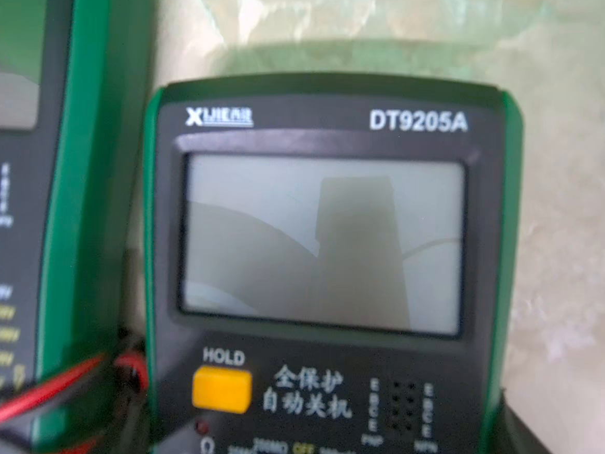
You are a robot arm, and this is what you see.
[INFO] further back: the spot at (585, 319) or the spot at (289, 391): the spot at (585, 319)
[INFO] further back: the spot at (362, 376) or the spot at (183, 46): the spot at (183, 46)
[INFO] the spot at (262, 368) camera range: 7 cm
[INFO] the spot at (270, 143) depth (from camera): 7 cm
[INFO] estimated depth of the spot at (311, 111): 7 cm
